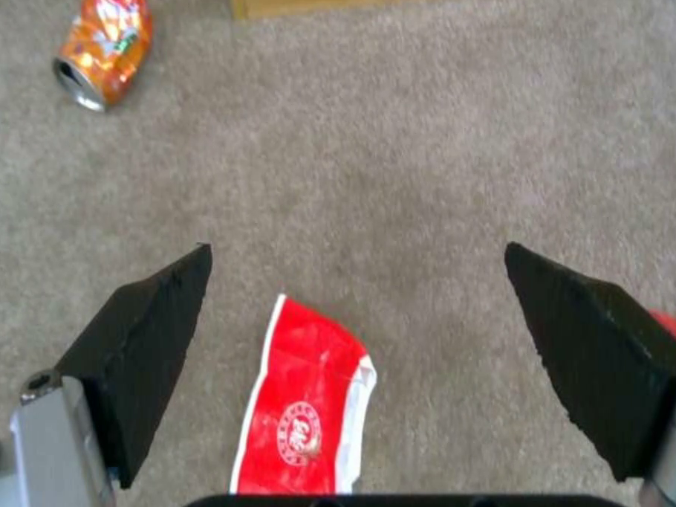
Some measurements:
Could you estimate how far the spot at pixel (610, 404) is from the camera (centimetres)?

8.6cm

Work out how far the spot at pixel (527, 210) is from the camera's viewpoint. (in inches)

16.0in

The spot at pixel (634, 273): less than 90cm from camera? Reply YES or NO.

YES

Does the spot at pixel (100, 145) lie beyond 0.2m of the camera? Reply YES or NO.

YES

